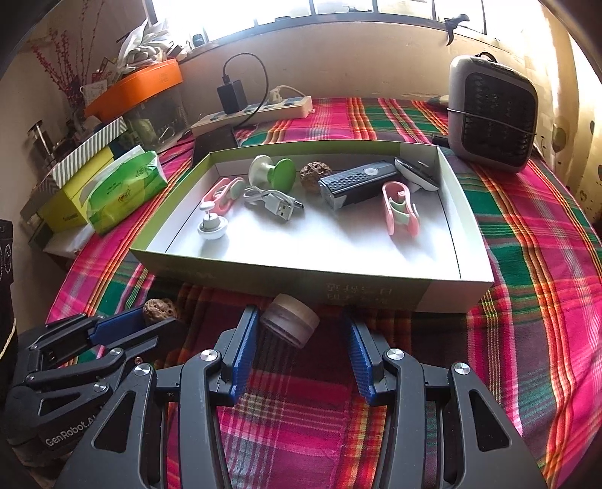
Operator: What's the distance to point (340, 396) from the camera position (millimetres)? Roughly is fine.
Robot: Its depth is about 100 millimetres.
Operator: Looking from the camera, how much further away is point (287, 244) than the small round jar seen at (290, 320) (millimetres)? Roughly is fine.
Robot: About 62 millimetres.
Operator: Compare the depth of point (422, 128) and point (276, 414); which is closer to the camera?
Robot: That's point (276, 414).
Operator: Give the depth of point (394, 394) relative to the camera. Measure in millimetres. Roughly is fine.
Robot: Roughly 62 millimetres.
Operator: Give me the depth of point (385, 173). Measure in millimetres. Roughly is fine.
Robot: Maybe 172 millimetres.
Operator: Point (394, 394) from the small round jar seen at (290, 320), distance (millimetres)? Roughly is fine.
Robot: About 60 millimetres, straight-line.
